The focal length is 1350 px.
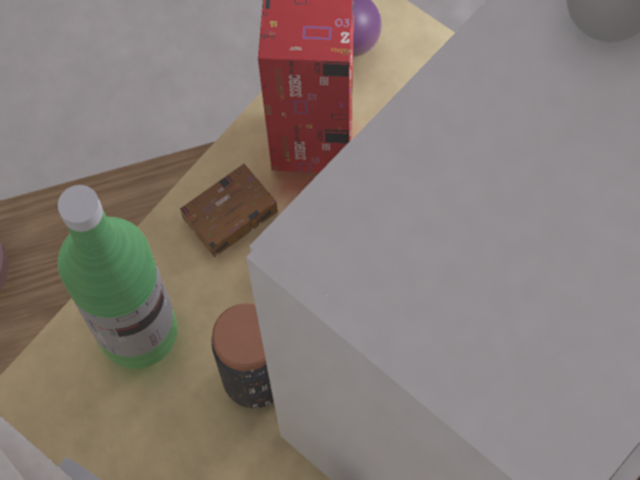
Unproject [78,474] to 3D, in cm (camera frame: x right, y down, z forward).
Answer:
(-19.2, 18.6, 106.9)

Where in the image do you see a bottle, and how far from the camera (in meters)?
(115, 282), 1.067 meters

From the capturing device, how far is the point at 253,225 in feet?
4.242

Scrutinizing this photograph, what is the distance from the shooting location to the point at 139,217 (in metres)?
1.313

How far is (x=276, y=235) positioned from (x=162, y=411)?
47.2 cm

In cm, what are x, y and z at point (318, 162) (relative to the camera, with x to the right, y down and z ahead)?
(-0.1, -7.5, 130.1)

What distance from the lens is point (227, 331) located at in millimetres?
1124

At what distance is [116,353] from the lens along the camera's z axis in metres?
1.213

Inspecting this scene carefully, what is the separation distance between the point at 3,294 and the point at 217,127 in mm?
1001

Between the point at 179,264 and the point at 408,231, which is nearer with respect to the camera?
the point at 408,231

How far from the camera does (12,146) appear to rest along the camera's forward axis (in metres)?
2.243

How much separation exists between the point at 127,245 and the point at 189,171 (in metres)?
0.274

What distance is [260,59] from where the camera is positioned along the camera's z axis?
1119 mm

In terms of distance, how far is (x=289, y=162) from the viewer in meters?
1.304

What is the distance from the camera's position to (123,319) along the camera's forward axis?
112.2 centimetres

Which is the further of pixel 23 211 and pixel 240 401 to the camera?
pixel 23 211

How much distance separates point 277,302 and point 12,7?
1.651 metres

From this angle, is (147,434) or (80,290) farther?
(147,434)
